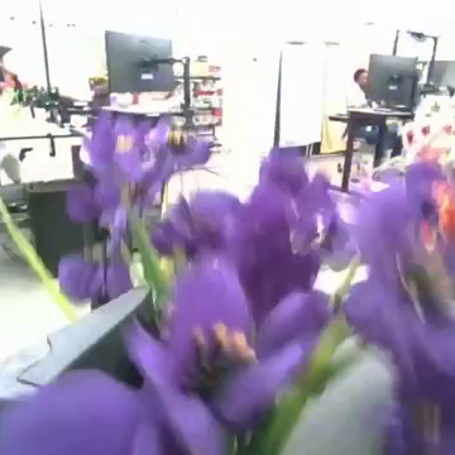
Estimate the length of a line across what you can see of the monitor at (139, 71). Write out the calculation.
True size ~ 38.9 cm
Edges: (139, 37), (139, 91)
Size in the image = 91 - 37 = 54 px
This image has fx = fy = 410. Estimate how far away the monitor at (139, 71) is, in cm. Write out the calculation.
Distance = focal length * true size / size in the image = 410 * 38.9 / 54 = 295.4 cm
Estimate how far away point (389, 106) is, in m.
4.211
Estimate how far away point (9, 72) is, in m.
2.856
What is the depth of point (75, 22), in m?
3.295
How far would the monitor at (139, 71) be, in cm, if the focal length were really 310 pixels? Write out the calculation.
Distance = focal length * true size / size in the image = 310 * 38.9 / 54 = 223.3 cm
